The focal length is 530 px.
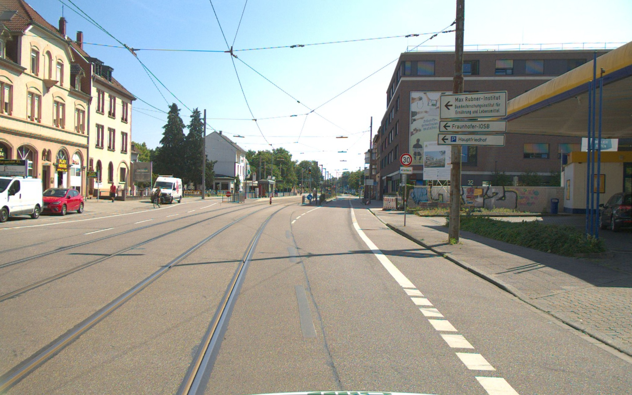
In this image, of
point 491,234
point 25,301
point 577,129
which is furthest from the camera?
point 577,129

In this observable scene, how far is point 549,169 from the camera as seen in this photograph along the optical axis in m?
61.1

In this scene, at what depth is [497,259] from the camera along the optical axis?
41.3ft

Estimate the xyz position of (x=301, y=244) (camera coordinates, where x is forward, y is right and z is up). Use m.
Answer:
(15.26, -0.57, -1.38)

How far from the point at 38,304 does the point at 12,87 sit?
1456 inches

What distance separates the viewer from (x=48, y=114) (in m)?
43.0

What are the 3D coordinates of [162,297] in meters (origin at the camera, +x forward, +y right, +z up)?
(7.44, -2.22, -1.37)

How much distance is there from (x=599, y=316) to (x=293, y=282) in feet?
14.8

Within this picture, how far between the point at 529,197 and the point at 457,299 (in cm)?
3195

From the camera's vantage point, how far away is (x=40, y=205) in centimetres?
2687

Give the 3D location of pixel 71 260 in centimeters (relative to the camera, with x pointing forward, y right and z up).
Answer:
(1107, -521, -131)

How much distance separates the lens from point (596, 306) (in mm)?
7690

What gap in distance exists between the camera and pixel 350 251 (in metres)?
13.8

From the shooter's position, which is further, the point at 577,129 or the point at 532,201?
the point at 532,201

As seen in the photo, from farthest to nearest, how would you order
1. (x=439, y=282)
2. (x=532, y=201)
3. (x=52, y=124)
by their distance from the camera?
(x=52, y=124)
(x=532, y=201)
(x=439, y=282)

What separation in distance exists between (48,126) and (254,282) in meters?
40.5

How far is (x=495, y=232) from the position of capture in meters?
18.8

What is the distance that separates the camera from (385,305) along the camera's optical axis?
7.51m

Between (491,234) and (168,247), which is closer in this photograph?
(168,247)

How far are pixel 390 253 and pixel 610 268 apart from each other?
5025mm

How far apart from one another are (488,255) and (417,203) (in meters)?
33.3

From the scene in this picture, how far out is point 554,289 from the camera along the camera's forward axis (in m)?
9.13

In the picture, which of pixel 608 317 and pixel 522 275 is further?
pixel 522 275
